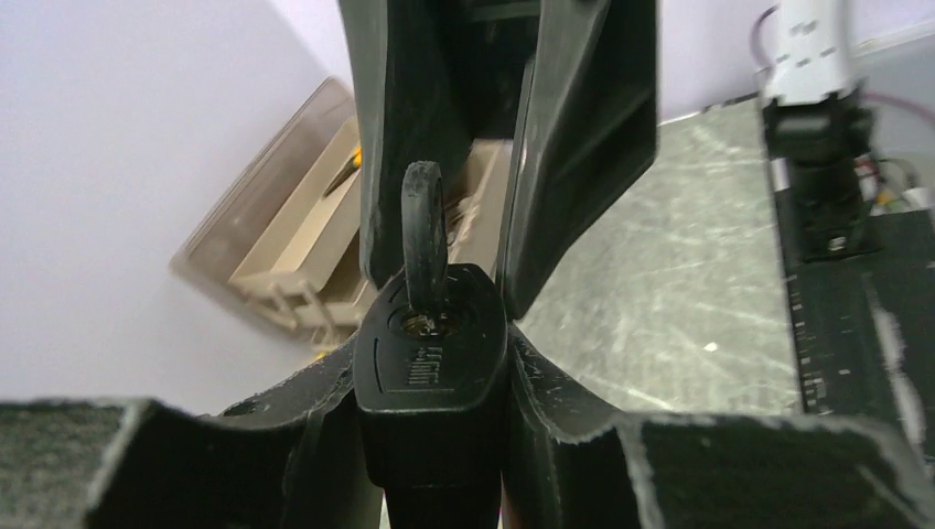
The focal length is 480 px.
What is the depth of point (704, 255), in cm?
58.2
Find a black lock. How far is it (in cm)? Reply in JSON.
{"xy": [432, 385], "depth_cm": 8.5}
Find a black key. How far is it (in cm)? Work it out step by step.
Location: (422, 238)
Endpoints: (420, 161), (429, 315)
Size in pixels = sqrt((429 - 420)**2 + (315 - 161)**2) = 154 px
Real size ~ 3.0 cm
Depth = focal length * real size / size in pixels = 480 * 3.0 / 154 = 9.4 cm
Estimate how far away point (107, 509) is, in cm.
3.0
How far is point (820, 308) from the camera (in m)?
0.468
